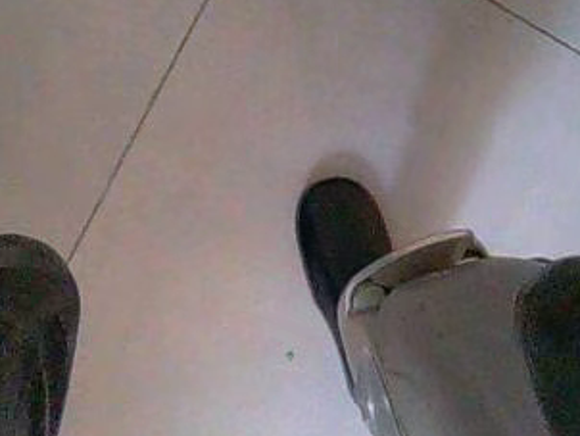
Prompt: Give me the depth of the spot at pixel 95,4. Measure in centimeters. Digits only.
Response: 59.2

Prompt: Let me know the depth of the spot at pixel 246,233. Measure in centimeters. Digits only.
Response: 62.5

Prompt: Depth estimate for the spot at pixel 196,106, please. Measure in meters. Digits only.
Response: 0.608

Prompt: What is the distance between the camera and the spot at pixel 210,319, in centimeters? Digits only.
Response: 63.1

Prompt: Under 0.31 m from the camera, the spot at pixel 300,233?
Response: nope

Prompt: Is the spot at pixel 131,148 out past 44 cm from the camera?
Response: yep

